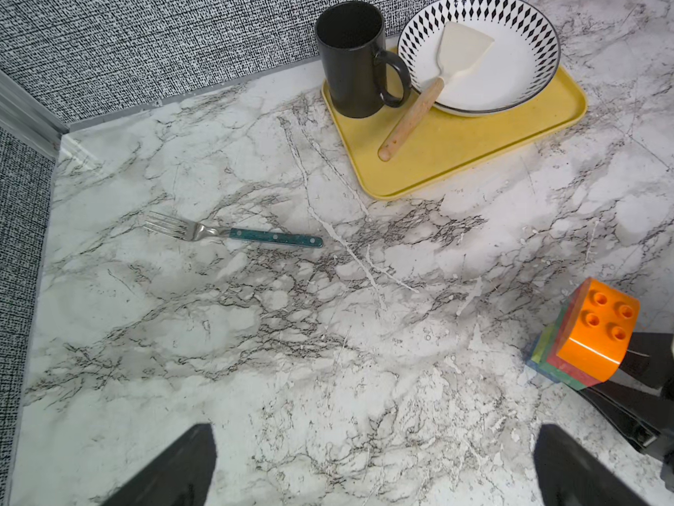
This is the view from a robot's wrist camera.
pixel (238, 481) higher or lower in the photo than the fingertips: lower
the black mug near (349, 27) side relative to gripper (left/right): left
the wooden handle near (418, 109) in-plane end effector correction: right: 2.0 inches, up: 2.3 inches
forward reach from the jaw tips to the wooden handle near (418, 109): 11.8 inches
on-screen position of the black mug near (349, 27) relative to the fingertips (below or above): above
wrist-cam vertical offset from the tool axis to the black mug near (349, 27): up: 5.3 inches
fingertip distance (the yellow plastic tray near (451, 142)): 15.1 inches
